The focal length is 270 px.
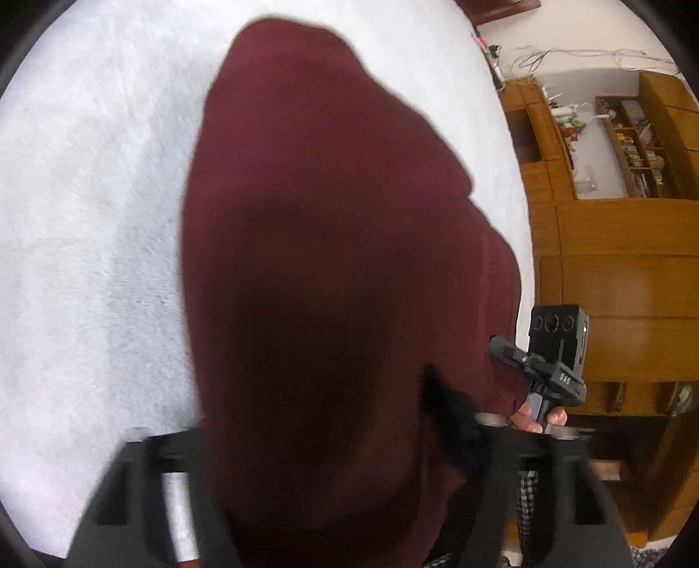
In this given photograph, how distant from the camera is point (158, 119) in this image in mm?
82

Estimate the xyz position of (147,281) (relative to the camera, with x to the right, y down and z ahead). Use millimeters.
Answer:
(-83, -8, 91)

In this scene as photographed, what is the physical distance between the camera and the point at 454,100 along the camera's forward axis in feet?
1.05

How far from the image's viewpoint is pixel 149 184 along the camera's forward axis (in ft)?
0.28

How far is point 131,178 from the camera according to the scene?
7.9 cm

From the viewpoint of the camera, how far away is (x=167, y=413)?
0.09m

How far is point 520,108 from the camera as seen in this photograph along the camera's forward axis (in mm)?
1524

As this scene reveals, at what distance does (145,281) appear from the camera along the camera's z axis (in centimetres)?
9.0

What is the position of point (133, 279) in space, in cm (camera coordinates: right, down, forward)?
(-8.8, -0.9, 8.6)

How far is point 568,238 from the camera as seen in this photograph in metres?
1.23

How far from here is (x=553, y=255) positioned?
4.374 feet

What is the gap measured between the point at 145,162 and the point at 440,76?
0.43 metres

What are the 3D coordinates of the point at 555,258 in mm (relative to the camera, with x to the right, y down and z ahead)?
(1303, -267, 1312)
